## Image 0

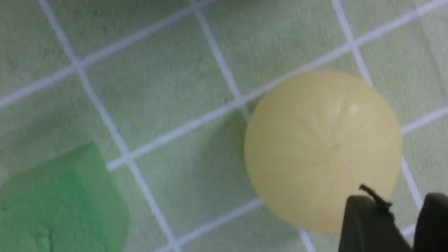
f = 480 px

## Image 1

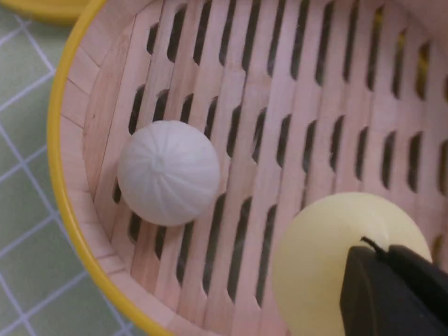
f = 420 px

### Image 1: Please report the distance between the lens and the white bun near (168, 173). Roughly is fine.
Approximately 19 cm

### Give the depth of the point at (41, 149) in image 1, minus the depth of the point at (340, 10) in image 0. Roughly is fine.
8 cm

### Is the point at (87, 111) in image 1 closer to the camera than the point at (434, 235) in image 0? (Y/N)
N

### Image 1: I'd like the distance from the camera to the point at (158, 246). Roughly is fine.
Approximately 22 cm

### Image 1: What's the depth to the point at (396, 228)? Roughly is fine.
Approximately 12 cm

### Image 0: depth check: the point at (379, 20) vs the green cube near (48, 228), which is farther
The point at (379, 20)

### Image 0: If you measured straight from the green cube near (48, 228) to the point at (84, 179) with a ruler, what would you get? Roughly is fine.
Approximately 2 cm

